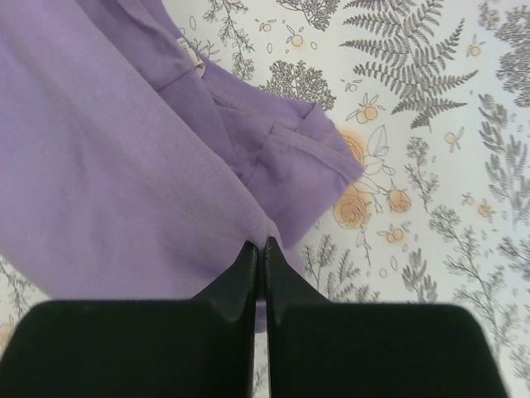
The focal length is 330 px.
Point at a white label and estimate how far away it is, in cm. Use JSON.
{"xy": [199, 65], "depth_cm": 24.7}
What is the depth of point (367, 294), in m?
0.252
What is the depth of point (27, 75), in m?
0.217
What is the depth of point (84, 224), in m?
0.224
